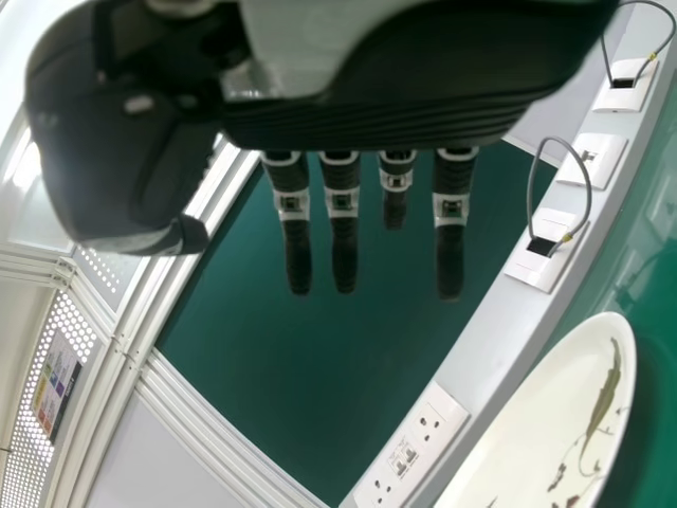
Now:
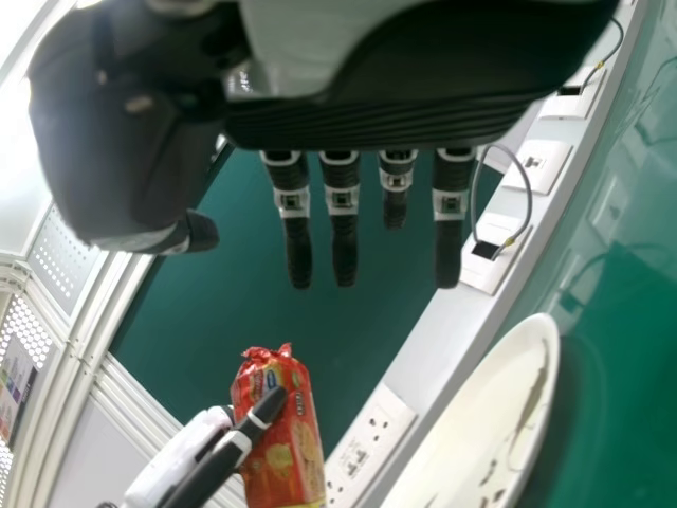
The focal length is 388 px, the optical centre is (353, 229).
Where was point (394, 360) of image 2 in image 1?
[445, 358]
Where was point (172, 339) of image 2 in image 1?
[220, 335]
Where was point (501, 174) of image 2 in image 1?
[555, 168]
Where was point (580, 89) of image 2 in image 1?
[633, 81]
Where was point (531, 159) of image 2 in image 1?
[586, 153]
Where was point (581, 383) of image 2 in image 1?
[656, 385]
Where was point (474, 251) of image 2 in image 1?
[529, 247]
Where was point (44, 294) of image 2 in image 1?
[90, 290]
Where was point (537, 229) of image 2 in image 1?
[594, 225]
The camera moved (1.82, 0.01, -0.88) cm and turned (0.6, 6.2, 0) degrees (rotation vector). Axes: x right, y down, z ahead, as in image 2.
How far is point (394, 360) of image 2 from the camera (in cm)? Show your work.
Same point in image 1: (445, 358)
Lens distortion: too large to triangulate
Depth by eye ≈ 63.8 cm
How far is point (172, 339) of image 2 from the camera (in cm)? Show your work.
Same point in image 1: (220, 335)
Lens distortion: too large to triangulate
Depth by eye ≈ 74.0 cm
